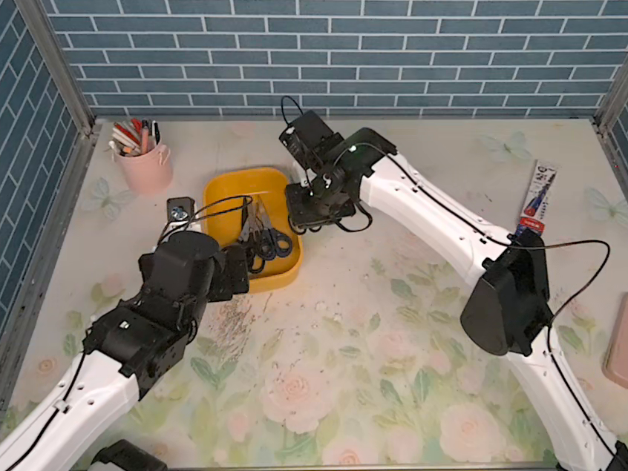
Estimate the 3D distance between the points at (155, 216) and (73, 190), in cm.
20.3
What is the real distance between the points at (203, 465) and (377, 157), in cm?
52.0
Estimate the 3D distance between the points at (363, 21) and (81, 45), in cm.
57.7
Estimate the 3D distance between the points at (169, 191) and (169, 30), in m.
0.323
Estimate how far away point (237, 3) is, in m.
1.040
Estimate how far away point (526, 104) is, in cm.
126.3
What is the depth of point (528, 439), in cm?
81.5
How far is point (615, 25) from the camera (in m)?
1.094
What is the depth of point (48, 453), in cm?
45.7
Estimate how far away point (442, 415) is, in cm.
83.6
